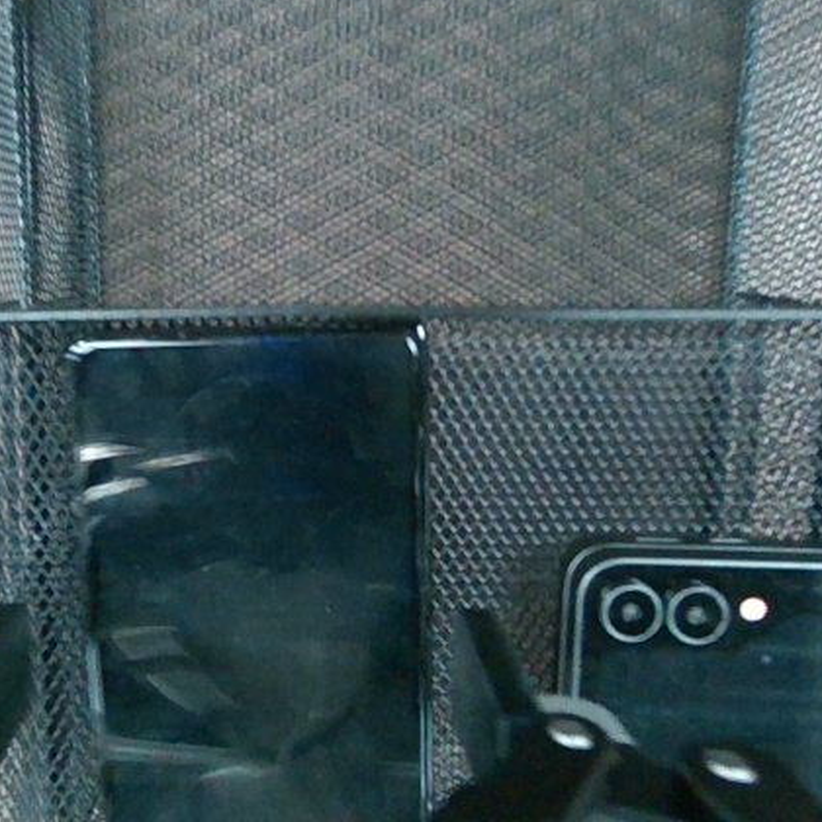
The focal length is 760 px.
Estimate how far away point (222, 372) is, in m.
0.152
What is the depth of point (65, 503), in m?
0.168
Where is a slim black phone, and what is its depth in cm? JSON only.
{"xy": [253, 558], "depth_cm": 15.9}
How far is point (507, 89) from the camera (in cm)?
27.4
